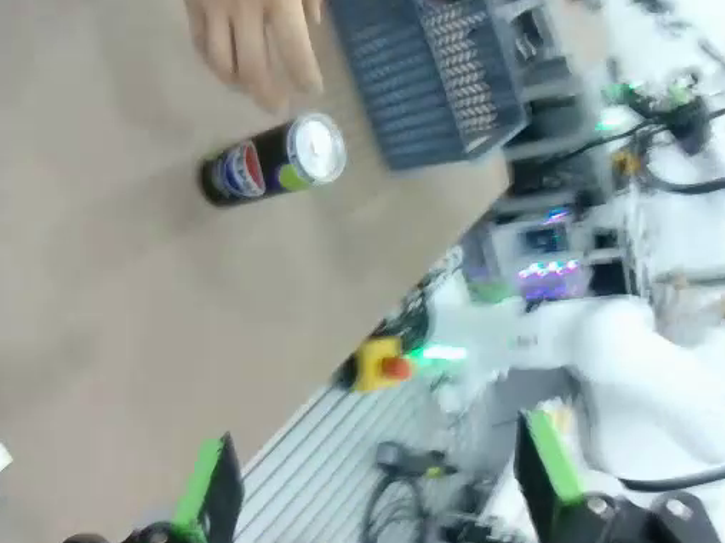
How far are pixel (x=587, y=183) and pixel (x=456, y=143) from each other? Use m.
2.11 m
Determine whether pixel (x=143, y=339) is located at a distance greater than 0.6 m from the camera. (Y/N)
N
Depth of pixel (x=556, y=172) from the viewer? Use m.
2.53 m
